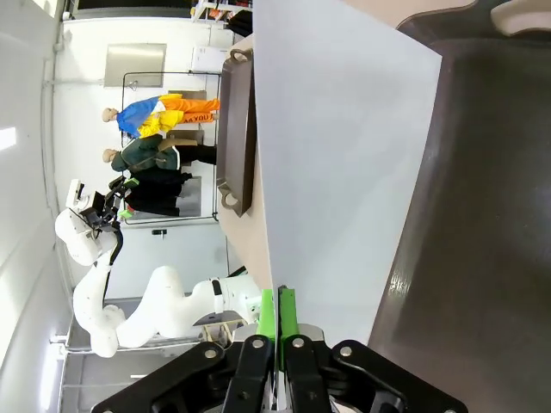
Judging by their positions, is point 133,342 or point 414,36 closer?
point 414,36

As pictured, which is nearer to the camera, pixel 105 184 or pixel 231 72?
pixel 231 72

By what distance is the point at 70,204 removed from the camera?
0.672 metres

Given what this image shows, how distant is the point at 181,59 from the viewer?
3.692m

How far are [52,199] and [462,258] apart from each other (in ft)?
15.269

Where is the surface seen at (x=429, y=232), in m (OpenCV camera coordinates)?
(0.134, 0.016, 0.259)

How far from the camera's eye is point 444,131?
232 millimetres

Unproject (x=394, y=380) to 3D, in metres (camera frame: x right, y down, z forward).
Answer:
(0.034, 0.049, 0.078)

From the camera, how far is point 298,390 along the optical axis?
77 mm

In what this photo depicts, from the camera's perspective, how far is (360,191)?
160 millimetres

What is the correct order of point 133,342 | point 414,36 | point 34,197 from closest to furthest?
point 414,36, point 133,342, point 34,197

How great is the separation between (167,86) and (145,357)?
11.735 feet

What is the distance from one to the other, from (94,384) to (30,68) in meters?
3.744

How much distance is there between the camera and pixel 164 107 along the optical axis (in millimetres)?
3248

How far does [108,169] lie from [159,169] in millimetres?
834

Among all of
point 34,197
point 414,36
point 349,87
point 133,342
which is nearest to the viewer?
point 349,87

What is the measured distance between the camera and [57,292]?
3.454 m

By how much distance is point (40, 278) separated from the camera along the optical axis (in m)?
2.932

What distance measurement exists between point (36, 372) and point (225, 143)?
335.0 cm

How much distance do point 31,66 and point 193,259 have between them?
11.887ft

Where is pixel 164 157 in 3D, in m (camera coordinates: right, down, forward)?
(-1.331, -0.665, 3.416)

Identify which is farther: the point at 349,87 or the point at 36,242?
the point at 36,242

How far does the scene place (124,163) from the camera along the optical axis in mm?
3275
